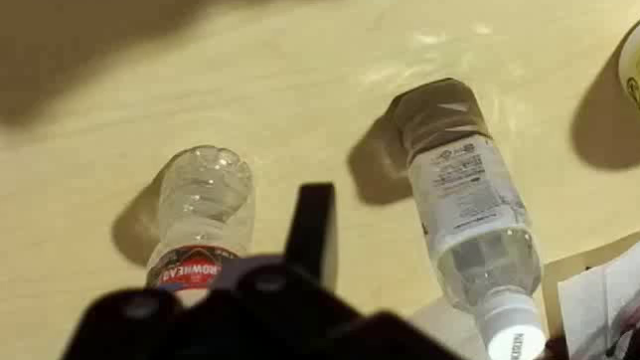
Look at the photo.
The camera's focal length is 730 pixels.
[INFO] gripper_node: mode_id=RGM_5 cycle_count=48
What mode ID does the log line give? The mode ID is RGM_5.
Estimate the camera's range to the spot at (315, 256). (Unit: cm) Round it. 13 centimeters
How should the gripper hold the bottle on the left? Grip it gently around its body so the thin plastic doesn't get crushed.
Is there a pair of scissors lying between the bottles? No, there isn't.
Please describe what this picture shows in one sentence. Two clear plastic bottles are on a light wooden surface, with a dark gripper in the foreground and parts of other items at the right edge.
